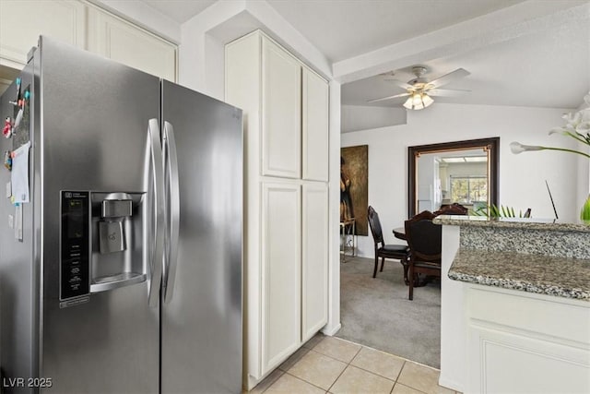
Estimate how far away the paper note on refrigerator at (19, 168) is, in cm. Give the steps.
Endpoints: (21, 145), (20, 203)
Real size ≈ 21.1 cm
Apparent size = sqrt((21 - 20)^2 + (203 - 145)^2) = 58 px
Focal length ≈ 280 px
Distance from the camera = focal length * real size / apparent size = 280 * 21.1 / 58 = 101.9 cm
